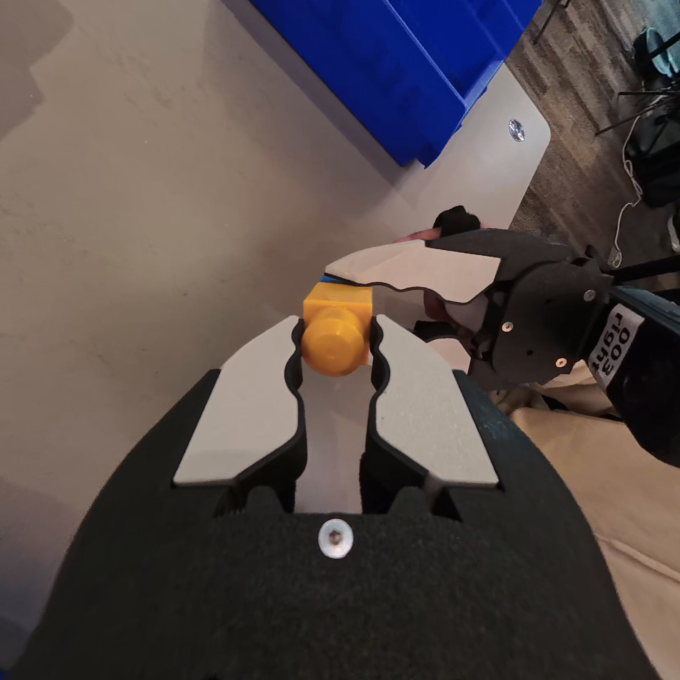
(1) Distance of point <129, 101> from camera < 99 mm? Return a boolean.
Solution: False
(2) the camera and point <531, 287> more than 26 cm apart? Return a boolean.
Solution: False
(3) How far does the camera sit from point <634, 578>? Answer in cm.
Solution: 28.2 cm
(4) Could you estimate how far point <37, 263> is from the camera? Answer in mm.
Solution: 205 mm
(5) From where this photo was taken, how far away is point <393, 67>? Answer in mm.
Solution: 254 mm
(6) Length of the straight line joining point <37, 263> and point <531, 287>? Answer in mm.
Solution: 323 mm
